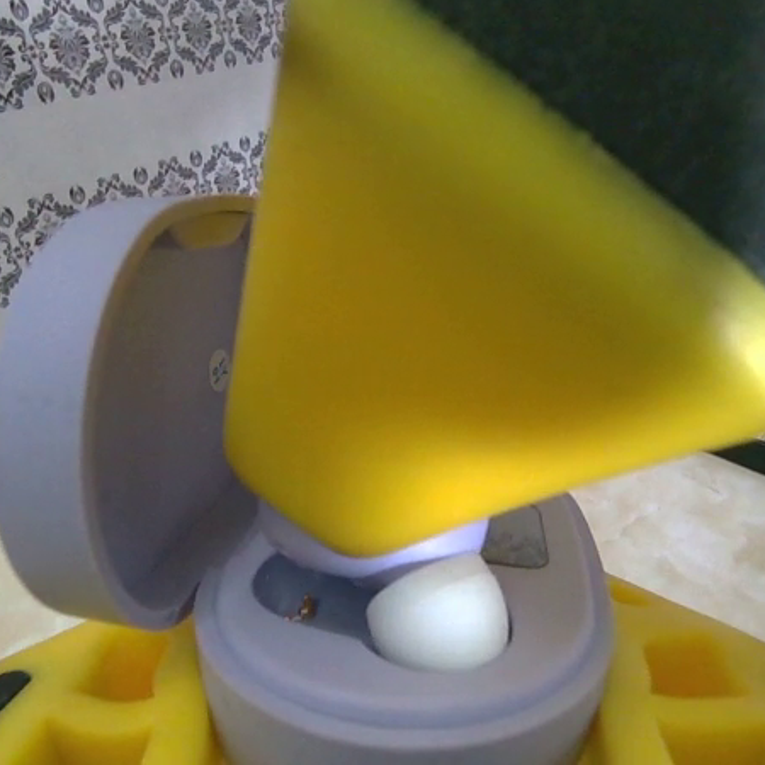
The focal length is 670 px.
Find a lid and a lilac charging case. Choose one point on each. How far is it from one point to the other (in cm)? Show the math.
Lid: pixel (92, 424), depth ~ 4.6 cm
Lilac charging case: pixel (396, 697), depth ~ 4.9 cm
Offset in the image plane ~ 2.9 cm
Depth offset = 4.9 - 4.6 = 0.3 cm
Total distance = sqrt(offset in the image plane**2 + depth offset**2) = sqrt(2.9**2 + 0.3**2) = 2.9 cm
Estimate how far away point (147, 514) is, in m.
0.065
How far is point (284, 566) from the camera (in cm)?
6.6
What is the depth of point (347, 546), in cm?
5.3
